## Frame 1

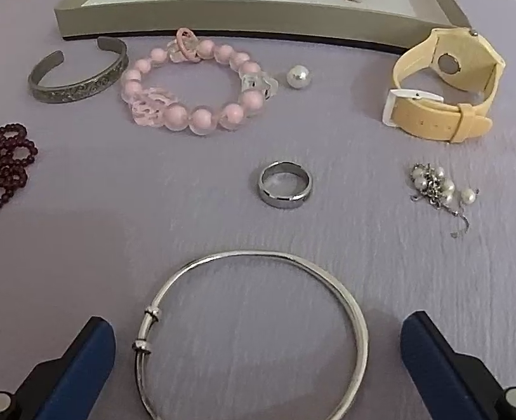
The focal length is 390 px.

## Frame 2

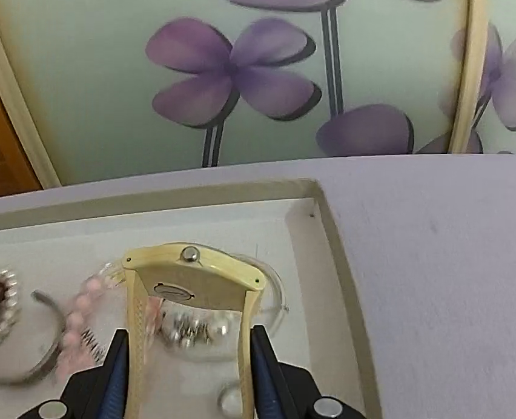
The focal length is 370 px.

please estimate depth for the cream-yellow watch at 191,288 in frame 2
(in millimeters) about 121 mm
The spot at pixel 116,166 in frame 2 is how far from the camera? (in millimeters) about 679 mm
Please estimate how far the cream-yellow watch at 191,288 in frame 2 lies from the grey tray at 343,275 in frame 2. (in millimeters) about 96 mm
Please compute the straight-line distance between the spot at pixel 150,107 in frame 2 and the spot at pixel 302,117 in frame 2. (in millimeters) about 261 mm
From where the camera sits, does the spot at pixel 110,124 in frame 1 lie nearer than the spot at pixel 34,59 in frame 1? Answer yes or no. yes
